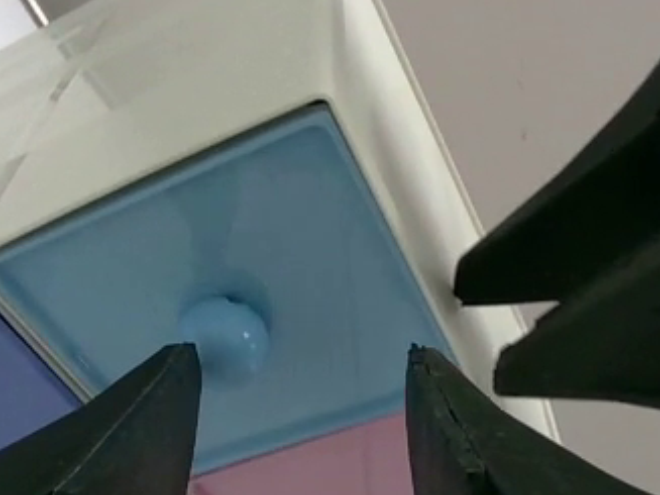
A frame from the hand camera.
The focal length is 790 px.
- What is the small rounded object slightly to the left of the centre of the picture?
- It is a knob.
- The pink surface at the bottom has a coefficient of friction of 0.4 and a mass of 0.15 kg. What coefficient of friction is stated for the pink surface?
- The stated value is 0.4.
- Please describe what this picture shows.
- The picture shows a close view of a cream-coloured unit with blue, pink and purple-blue drawer fronts, with black gripper fingers in the foreground.
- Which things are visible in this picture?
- A cream-coloured drawer unit, a blue drawer with a round knob, parts of pink and purple-blue drawers, black gripper fingers and a plain grey background are visible.
- How far into the scene is the round knob located at (223, 332), counting from the camera? Roughly is fine. Write numbers in words.
- fifteen centimetres
